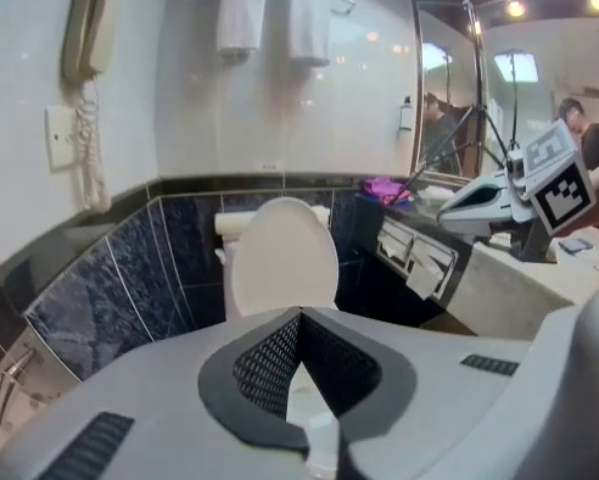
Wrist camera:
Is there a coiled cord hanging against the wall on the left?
Yes, a coiled cord hangs on the left wall.
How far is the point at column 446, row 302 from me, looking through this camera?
18.8 inches
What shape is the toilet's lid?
The toilet's lid is oval.
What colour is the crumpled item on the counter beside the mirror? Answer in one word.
Purple
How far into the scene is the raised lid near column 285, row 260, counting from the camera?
22.8 inches
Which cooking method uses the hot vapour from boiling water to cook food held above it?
Steaming
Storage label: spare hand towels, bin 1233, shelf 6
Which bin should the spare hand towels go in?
Bin 1233
